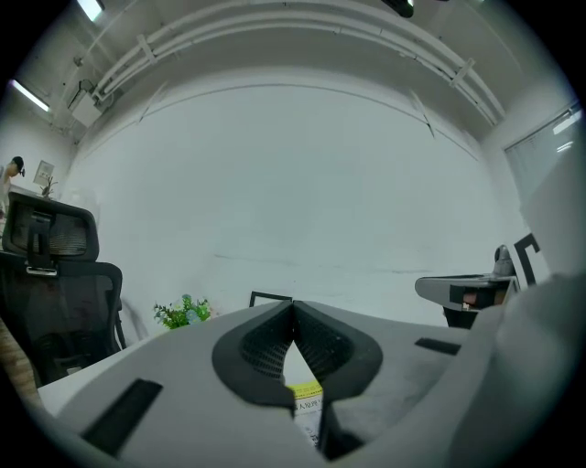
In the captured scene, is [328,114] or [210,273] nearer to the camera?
[210,273]

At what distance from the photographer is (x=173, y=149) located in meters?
0.589

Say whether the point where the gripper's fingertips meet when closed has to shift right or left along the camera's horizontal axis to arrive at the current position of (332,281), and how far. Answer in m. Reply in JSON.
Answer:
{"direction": "right", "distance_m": 0.146}

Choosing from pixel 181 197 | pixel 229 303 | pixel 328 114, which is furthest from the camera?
pixel 328 114

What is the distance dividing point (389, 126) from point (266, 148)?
2.463ft

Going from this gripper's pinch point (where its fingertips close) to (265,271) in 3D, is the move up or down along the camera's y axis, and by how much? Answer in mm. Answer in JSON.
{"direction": "down", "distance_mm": 85}

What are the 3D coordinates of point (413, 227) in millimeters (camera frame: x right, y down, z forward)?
(564, -34, 523)

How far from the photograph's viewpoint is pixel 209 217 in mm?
532

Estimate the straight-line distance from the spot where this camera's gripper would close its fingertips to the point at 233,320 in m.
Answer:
0.057

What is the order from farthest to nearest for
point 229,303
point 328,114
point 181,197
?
point 328,114 → point 181,197 → point 229,303

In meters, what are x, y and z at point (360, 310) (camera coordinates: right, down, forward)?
(0.271, 0.303, 0.477)

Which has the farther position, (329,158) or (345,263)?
(329,158)

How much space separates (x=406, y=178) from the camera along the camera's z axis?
0.556 meters

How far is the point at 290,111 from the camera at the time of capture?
60.9 centimetres

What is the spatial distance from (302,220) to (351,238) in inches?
8.01

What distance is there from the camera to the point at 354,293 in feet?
1.603

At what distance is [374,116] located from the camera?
24.21 inches

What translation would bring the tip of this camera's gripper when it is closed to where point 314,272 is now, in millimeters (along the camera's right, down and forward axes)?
(75, 91, 392)

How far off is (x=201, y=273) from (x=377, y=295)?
2.382 feet

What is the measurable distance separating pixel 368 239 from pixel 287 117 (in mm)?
724

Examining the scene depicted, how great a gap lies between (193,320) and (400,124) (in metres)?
1.409

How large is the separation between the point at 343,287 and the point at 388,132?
0.877 metres

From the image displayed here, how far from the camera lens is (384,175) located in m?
0.556

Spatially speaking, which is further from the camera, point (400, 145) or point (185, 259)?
point (400, 145)

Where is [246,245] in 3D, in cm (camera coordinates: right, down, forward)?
(-17.5, 4.3, 51.6)

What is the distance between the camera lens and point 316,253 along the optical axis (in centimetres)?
51.2

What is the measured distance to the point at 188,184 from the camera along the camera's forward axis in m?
0.554
